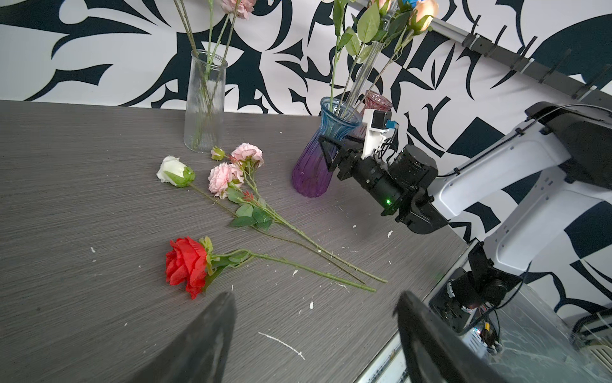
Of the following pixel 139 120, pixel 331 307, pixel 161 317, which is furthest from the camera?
pixel 139 120

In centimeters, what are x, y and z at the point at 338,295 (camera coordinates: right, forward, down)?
(4.8, 41.2, 20.3)

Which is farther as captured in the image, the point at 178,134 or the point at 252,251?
the point at 178,134

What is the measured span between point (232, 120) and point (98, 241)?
0.454 m

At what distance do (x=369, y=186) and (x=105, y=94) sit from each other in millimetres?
673

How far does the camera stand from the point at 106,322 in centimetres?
27.0

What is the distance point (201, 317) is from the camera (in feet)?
0.244

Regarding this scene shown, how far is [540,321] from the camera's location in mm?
566

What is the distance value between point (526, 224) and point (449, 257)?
0.945 feet

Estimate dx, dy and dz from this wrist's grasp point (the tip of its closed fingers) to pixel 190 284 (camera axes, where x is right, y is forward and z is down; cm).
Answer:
(-17.2, 20.6, 8.2)

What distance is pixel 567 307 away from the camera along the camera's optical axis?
1.976 feet

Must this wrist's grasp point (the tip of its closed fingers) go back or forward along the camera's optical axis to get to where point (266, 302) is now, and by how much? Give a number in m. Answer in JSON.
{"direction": "forward", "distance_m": 0.262}

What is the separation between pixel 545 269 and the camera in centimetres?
62.5

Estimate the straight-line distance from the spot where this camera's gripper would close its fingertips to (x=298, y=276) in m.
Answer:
0.336

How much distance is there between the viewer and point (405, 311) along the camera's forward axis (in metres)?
0.087

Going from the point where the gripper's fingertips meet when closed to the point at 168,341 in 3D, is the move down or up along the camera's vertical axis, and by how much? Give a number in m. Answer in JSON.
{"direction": "down", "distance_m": 0.143}

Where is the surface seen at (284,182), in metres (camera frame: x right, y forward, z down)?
(-0.079, 0.575, -0.003)

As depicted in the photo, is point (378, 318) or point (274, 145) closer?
point (378, 318)

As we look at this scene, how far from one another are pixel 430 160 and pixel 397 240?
27.5cm

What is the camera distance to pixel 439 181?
0.389 m

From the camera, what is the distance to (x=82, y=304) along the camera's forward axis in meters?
0.273

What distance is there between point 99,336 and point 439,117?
3.163 feet

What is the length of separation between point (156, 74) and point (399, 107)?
0.829 metres

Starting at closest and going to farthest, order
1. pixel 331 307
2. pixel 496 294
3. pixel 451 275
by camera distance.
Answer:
1. pixel 331 307
2. pixel 496 294
3. pixel 451 275

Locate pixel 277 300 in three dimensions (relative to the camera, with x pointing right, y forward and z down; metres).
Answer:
(-0.062, 0.365, 0.187)

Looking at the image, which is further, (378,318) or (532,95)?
(532,95)

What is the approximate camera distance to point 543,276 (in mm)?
630
